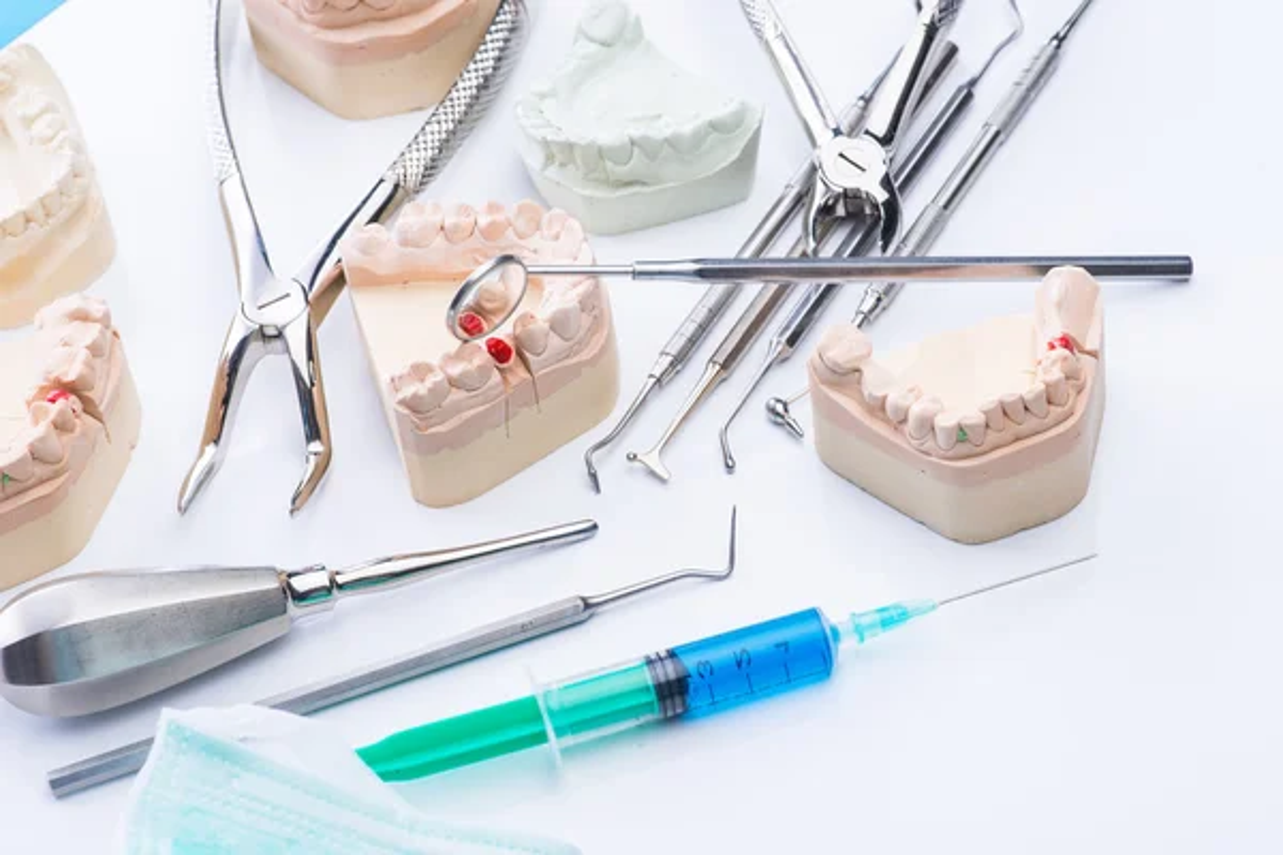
Input: Along the viewing direction, how far away is the dental explorer probe at (x=407, y=663)?
Output: Around 23.3 inches.
Input: Depth to the dental plaster cast at (x=497, y=375), please.
Output: Around 24.4 inches.
Input: Estimate the distance from the camera to the syringe.
Output: Around 22.8 inches.
